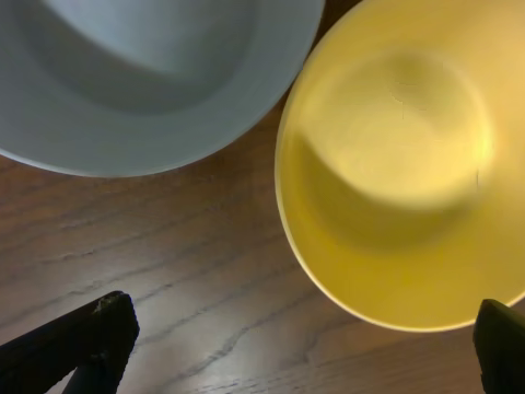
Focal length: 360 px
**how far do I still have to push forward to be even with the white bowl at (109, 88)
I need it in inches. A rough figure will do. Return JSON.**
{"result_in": 3}

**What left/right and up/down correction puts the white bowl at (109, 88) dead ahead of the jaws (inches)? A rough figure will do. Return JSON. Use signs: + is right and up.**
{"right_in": -3, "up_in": 2}

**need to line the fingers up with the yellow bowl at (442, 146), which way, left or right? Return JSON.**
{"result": "right"}

